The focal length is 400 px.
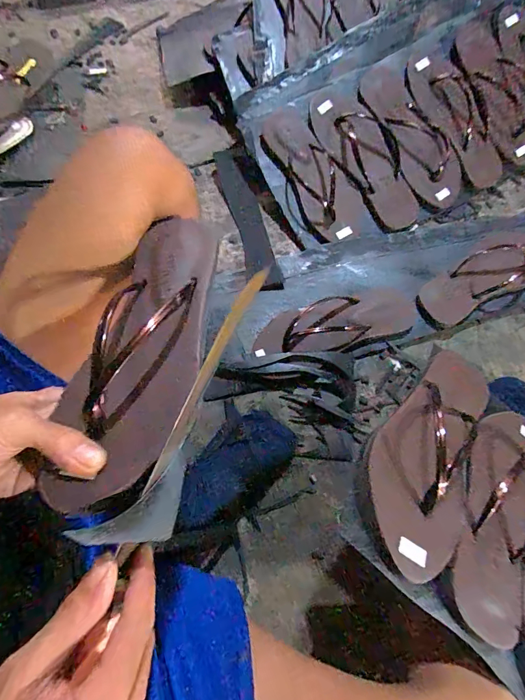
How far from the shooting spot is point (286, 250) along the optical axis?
62.4 centimetres

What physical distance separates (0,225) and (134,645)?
2.300ft

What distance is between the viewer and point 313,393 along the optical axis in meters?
0.549

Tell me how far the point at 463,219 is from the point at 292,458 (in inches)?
18.76

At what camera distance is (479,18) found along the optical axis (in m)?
0.658

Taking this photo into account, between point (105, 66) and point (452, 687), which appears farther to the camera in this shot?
point (105, 66)

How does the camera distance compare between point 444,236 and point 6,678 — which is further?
point 444,236

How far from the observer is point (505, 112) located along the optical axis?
2.177ft

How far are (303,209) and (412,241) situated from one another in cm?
17.9

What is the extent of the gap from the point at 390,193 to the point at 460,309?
0.725ft

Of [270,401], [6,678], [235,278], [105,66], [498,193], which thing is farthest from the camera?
[105,66]

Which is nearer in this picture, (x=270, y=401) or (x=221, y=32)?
(x=270, y=401)

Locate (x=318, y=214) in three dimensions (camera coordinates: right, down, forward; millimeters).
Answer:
(87, -212, 620)

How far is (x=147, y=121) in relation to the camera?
0.729m

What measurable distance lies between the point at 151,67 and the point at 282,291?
21.44 inches

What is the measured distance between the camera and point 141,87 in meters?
0.742

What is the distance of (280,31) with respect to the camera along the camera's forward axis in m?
0.687

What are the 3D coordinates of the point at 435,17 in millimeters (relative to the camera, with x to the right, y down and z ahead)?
(289, -558, 663)

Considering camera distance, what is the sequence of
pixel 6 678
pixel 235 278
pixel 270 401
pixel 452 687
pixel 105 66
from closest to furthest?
pixel 6 678 < pixel 452 687 < pixel 270 401 < pixel 235 278 < pixel 105 66

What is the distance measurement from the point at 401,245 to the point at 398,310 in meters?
0.123

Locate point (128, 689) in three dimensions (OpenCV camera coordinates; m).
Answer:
(-0.066, 0.168, 0.195)

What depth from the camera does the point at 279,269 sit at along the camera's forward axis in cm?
61.1

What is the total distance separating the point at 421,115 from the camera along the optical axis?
0.639m
